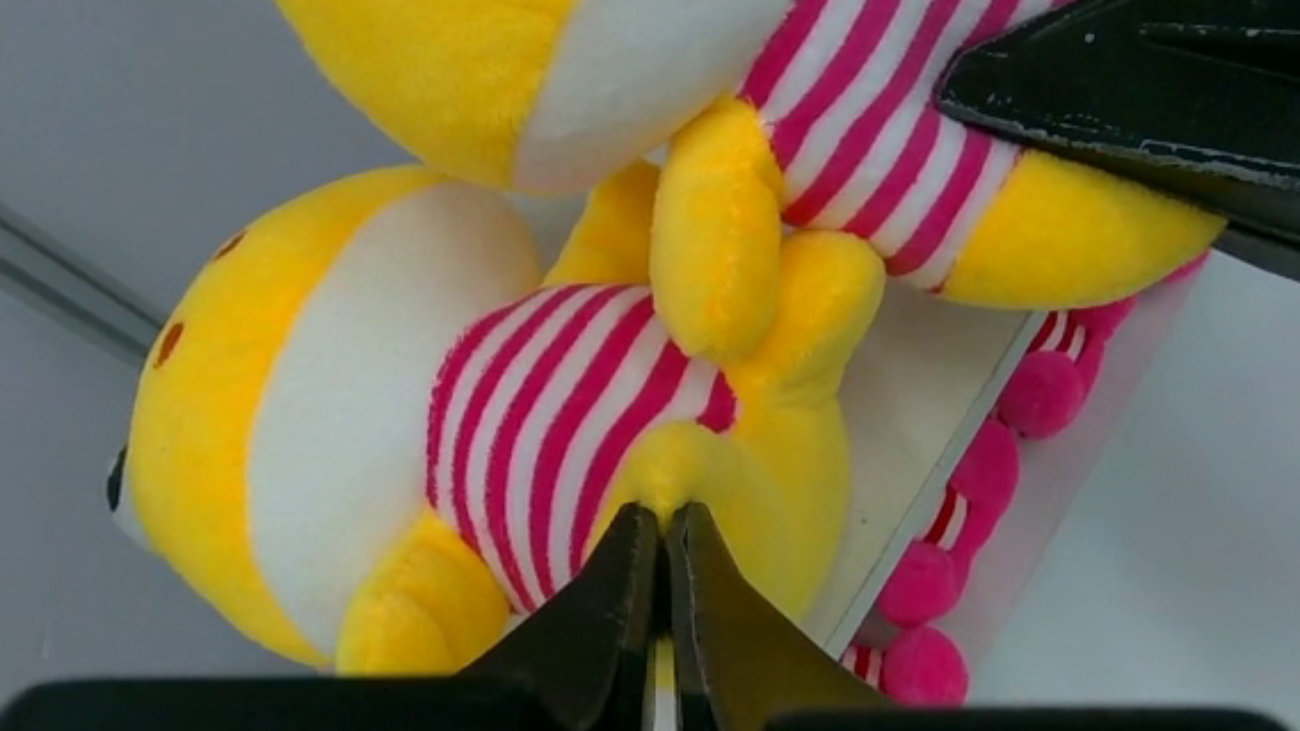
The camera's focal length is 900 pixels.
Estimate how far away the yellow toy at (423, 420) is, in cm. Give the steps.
Real size ≈ 16.0 cm
Edges: (132, 423), (838, 416)
Apparent size = sqrt((838 - 132)^2 + (423 - 416)^2) = 706 px
Depth = focal length * real size / apparent size = 900 * 16.0 / 706 = 20.4 cm
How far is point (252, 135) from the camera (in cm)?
52.9
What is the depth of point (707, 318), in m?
0.164
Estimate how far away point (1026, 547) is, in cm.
47.9
